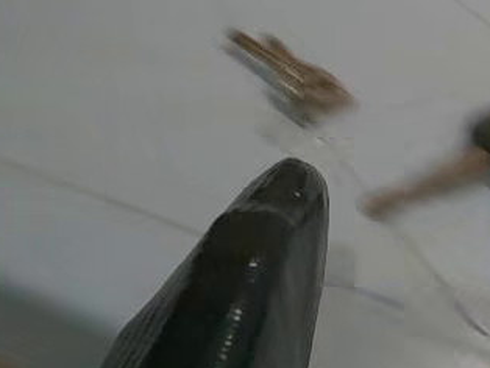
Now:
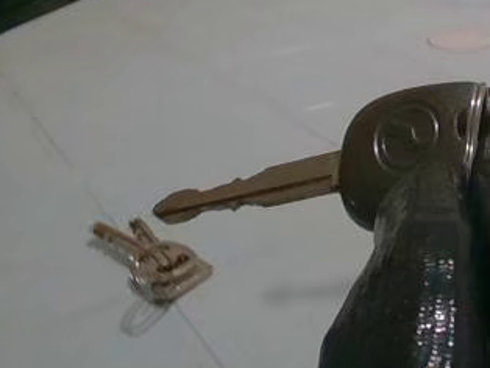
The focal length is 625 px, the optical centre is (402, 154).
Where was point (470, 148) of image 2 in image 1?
moved
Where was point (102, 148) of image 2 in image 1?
out of view
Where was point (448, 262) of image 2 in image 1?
on the gripper
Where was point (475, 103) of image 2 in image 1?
moved
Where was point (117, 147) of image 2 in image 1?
out of view
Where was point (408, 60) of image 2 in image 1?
out of view
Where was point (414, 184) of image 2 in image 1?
on the gripper
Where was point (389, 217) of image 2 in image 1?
on the gripper
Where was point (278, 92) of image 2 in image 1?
out of view
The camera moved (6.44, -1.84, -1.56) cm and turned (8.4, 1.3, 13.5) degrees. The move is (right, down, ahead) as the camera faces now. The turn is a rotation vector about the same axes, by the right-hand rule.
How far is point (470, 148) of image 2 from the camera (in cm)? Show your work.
Same point in image 1: it moved, so can't triangulate
Estimated depth ≈ 10.7 cm
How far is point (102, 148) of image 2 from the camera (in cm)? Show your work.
Same point in image 1: out of view, so can't triangulate
Estimated depth ≈ 29.7 cm
